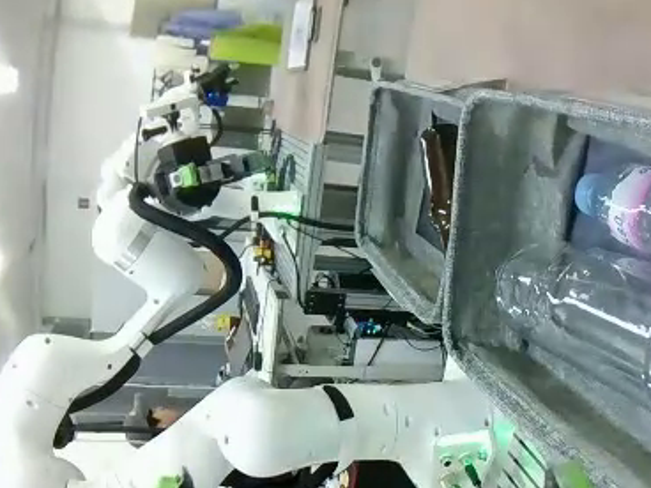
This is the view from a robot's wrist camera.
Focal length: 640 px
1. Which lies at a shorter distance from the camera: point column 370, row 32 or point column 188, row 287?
Point column 188, row 287
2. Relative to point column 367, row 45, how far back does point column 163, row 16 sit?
3.08 metres
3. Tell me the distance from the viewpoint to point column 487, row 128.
0.49 metres
